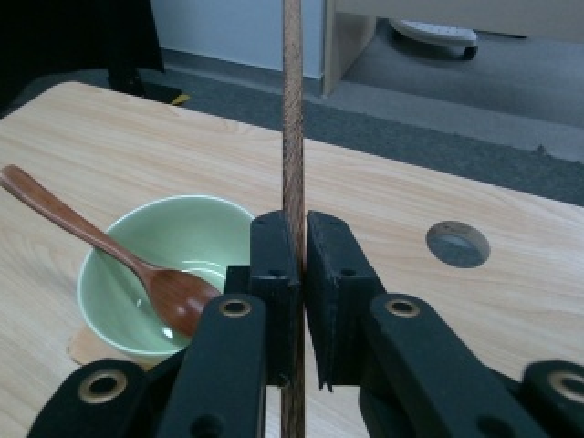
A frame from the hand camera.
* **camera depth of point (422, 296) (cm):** 30.5
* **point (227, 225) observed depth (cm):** 28.5
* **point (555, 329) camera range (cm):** 28.9
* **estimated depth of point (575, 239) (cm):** 34.2
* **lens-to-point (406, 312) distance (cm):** 6.9
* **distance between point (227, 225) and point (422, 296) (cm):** 15.5
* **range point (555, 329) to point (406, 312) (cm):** 28.0
